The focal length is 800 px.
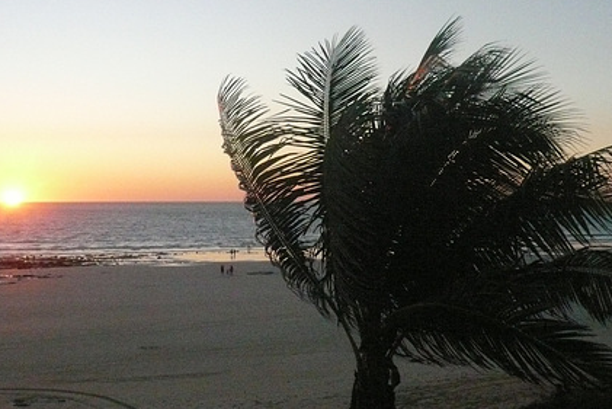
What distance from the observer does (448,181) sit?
230 inches

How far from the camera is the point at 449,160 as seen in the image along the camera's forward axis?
19.5ft

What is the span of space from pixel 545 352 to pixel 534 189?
121 cm

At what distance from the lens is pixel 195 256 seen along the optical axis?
68017mm

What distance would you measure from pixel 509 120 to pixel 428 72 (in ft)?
3.77

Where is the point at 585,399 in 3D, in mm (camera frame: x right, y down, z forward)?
(3823, 2669, 11150)

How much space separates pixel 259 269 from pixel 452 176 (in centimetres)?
4594

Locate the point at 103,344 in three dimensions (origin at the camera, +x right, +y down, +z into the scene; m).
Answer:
(-5.74, 3.96, 22.73)

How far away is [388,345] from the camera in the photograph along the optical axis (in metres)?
6.03

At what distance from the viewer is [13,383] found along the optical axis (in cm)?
1740

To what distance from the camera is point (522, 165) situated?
5.81 metres

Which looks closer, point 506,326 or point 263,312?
point 506,326

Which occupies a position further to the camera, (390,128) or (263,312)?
(263,312)

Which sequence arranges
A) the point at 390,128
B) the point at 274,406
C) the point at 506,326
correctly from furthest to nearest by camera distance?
the point at 274,406
the point at 390,128
the point at 506,326

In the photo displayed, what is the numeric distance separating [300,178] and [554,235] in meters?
2.00

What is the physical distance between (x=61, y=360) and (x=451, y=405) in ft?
34.3

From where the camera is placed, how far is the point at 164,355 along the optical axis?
20861mm

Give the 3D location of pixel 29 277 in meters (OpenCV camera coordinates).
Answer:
(-15.89, 4.18, 45.90)

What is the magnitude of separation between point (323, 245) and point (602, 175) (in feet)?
6.95

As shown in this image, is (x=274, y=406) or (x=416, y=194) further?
(x=274, y=406)

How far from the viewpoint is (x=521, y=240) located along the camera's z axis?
5922 mm

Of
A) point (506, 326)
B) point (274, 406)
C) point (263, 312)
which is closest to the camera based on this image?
point (506, 326)

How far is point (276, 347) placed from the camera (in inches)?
871
